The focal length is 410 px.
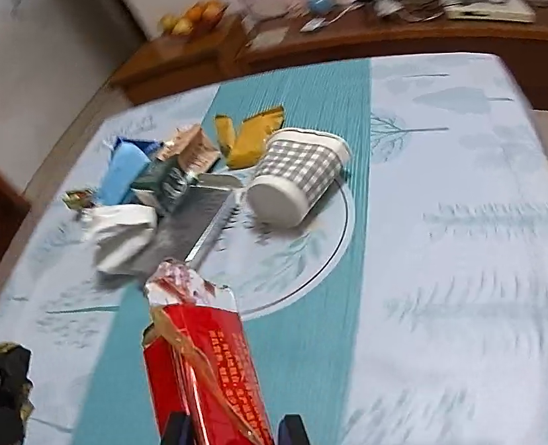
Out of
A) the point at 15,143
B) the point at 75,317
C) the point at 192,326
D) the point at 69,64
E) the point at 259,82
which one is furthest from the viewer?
the point at 69,64

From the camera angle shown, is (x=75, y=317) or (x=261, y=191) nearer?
(x=261, y=191)

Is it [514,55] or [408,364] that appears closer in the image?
[408,364]

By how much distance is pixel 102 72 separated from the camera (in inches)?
112.50

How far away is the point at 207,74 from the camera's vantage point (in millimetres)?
1429

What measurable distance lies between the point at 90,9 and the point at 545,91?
10.018 ft

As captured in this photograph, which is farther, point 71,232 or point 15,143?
point 15,143

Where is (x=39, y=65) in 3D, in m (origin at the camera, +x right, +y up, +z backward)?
(-1.496, 1.158, -2.262)

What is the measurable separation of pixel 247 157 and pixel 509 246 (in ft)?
0.906

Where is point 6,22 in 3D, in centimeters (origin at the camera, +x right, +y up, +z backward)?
(-161.6, 142.3, -197.4)

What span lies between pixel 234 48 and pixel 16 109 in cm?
154.2

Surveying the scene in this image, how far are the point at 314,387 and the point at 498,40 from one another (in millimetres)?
1440

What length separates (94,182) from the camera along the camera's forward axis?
1.808 ft

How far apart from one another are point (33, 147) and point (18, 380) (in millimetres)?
2544

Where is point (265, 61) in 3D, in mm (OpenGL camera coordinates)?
(-21, 623, -1473)

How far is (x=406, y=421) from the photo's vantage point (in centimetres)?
22.3

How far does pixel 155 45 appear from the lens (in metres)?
1.617

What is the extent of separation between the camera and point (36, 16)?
2.205 metres

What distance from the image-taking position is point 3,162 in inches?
79.19

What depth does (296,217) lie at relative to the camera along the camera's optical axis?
34.2 cm

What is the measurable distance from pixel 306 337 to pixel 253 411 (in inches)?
7.12

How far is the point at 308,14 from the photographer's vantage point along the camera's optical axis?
1.605 m

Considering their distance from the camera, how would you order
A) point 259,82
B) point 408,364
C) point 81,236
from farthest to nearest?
point 259,82 → point 81,236 → point 408,364
